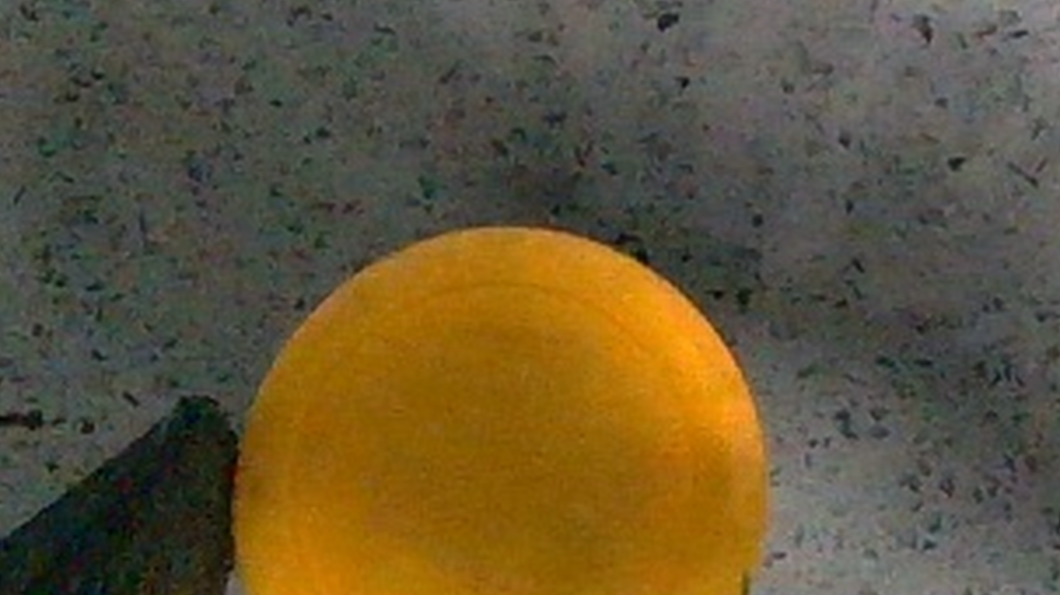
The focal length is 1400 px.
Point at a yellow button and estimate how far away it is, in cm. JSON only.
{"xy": [502, 498], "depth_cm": 9.6}
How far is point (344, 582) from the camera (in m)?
0.095
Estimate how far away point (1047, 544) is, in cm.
16.5
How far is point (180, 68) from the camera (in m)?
0.191
